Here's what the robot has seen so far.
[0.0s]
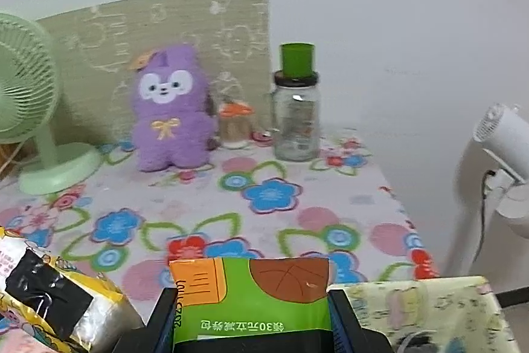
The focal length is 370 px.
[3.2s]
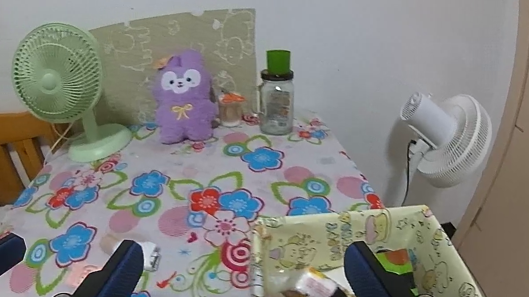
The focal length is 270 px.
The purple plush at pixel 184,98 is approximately 130 mm in width.
